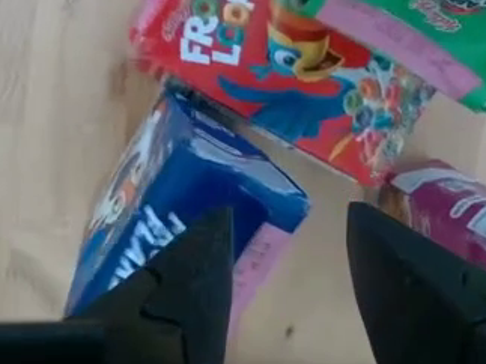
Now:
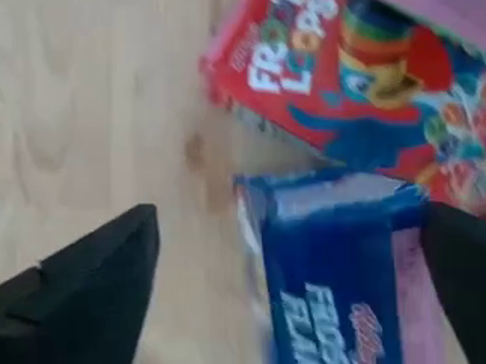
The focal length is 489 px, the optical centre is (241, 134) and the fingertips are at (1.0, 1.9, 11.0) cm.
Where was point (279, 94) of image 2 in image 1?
[208, 65]
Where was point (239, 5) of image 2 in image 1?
out of view
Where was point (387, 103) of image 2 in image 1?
[311, 77]
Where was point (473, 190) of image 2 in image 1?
[382, 155]
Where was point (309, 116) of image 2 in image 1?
[237, 88]
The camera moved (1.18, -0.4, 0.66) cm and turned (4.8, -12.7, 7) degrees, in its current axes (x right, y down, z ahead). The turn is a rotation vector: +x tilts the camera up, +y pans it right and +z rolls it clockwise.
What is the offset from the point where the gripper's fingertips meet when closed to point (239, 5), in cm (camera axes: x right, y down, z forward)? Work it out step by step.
In image 1: out of view, so can't triangulate
Depth by eye ≈ 19.1 cm
Right of the camera = (x − centre x) × depth / focal length = (239 − 241) × 19.1 / 489 = -0.1 cm
Down from the camera = (y − centre y) × depth / focal length = (5 − 134) × 19.1 / 489 = -5.0 cm
From the fingertips = (right, down, depth) − fingertips = (-0.1, -5.0, 19.1) − (1.0, 1.9, 11.0) = (-1.1, -6.9, 8.1) cm
If I closed now, would that point be between the fingertips? no
